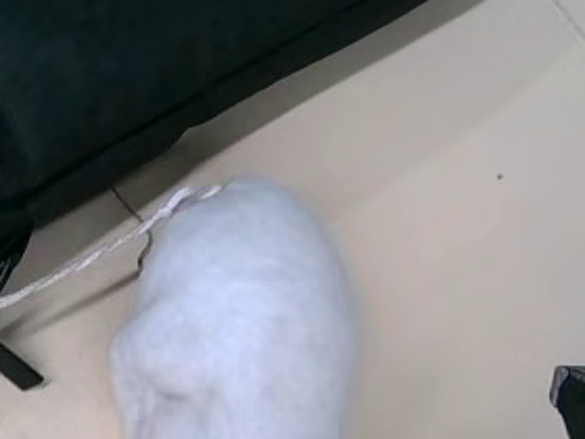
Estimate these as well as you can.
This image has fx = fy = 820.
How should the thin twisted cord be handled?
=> Lift it gently and avoid snagging it.
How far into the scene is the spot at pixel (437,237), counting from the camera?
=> 25.9 cm
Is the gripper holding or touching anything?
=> It can't be seen clearly gripping anything, though a pale, rounded soft-looking object is very close to the camera.
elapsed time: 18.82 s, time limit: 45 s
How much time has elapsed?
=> 18.82 s
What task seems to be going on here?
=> The task isn't clear, but it may involve picking up or moving a pale, soft-looking object near the floor.
